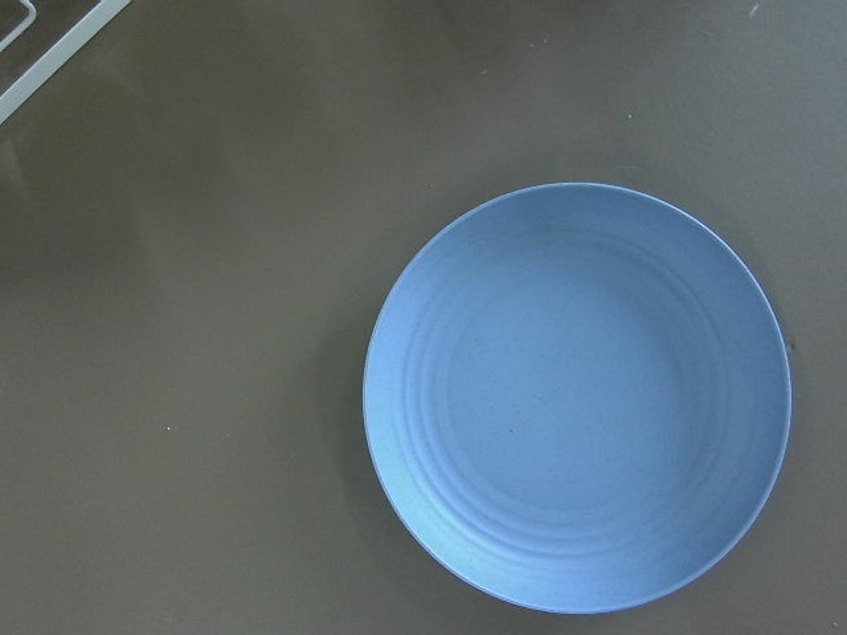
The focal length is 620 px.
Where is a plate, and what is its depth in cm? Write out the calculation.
Location: (577, 380)
Edge pixels: (364, 398), (789, 398)
Apparent size = 789 − 364 = 425 px
Real size ≈ 22.8 cm
Distance from the camera = focal length × real size ÷ apparent size = 620 × 22.8 ÷ 425 = 33.3 cm
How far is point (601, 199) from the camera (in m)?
0.33
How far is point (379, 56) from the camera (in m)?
0.35
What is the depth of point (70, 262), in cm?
34.9
